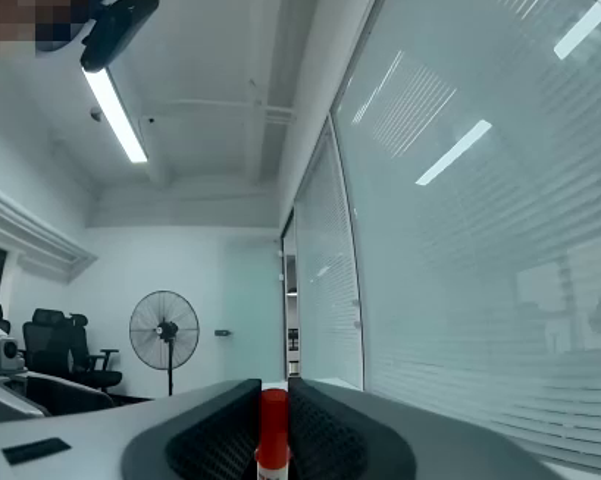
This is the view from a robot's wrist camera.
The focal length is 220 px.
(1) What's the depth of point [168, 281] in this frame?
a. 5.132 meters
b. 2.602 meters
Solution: b. 2.602 meters
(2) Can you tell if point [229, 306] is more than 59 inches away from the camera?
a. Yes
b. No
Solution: a. Yes
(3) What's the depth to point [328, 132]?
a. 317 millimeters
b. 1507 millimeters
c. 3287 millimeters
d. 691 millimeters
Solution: b. 1507 millimeters
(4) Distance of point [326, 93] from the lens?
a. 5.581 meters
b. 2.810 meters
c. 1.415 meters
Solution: c. 1.415 meters
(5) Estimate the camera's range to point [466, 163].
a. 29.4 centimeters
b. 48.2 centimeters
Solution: b. 48.2 centimeters
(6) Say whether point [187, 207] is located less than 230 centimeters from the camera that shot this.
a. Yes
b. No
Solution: b. No
